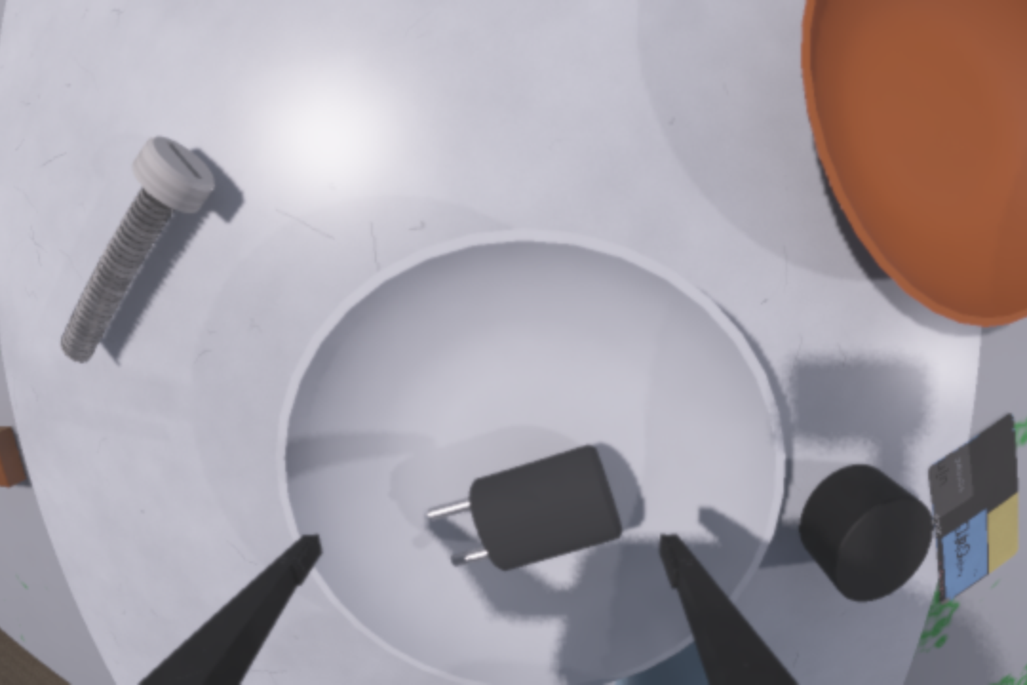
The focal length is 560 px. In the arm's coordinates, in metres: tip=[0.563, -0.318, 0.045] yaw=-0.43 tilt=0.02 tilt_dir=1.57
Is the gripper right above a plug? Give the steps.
Plug: pixel (539, 510)
Going straight down, the gripper lands at: (493, 504)
Error right in the picture ≈ 0.014 m
Error up in the picture ≈ -0.001 m
Picture right, in the arm's axes = (cos(yaw), sin(yaw)) = (cos(-0.43), sin(-0.43)) = (0.909, -0.417)
Picture up, in the arm's axes = (-sin(yaw), cos(yaw)) = (0.417, 0.909)
Move = error right * picture right + error up * picture up = 0.014 * (0.909, -0.417) + (-0.001) * (0.417, 0.909) = (0.012, -0.007) m
Goal = tip + move = (0.563, -0.318) + (0.012, -0.007) = (0.575, -0.325) m
Distance to move = sqrt(0.012^2 + (-0.007)^2) = 0.014 m
Lined up (within 0.02 m)? 0.014 < 0.02, so yes
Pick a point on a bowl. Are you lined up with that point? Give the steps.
Bowl: pixel (504, 394)
Going straight down, the gripper lands at: (493, 504)
Error right in the picture ≈ 0.004 m
Error up in the picture ≈ 0.027 m
Picture right, in the arm's axes = (cos(yaw), sin(yaw)) = (cos(-0.43), sin(-0.43)) = (0.909, -0.417)
Picture up, in the arm's axes = (-sin(yaw), cos(yaw)) = (0.417, 0.909)
Move = error right * picture right + error up * picture up = 0.004 * (0.909, -0.417) + 0.027 * (0.417, 0.909) = (0.015, 0.023) m
Goal = tip + move = (0.563, -0.318) + (0.015, 0.023) = (0.578, -0.295) m
Distance to move = sqrt(0.015^2 + 0.023^2) = 0.027 m
Lined up (within 0.02 m)? 0.027 >= 0.02, so no
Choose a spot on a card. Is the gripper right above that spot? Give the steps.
Card: pixel (976, 508)
Going straight down, the gripper lands at: (493, 504)
Error right in the picture ≈ 0.210 m
Error up in the picture ≈ -0.039 m
Picture right, in the arm's axes = (cos(yaw), sin(yaw)) = (cos(-0.43), sin(-0.43)) = (0.909, -0.417)
Picture up, in the arm's axes = (-sin(yaw), cos(yaw)) = (0.417, 0.909)
Move = error right * picture right + error up * picture up = 0.210 * (0.909, -0.417) + (-0.039) * (0.417, 0.909) = (0.175, -0.123) m
Goal = tip + move = (0.563, -0.318) + (0.175, -0.123) = (0.738, -0.441) m
Distance to move = sqrt(0.175^2 + (-0.123)^2) = 0.214 m
Lined up (within 0.02 m)? 0.214 >= 0.02, so no
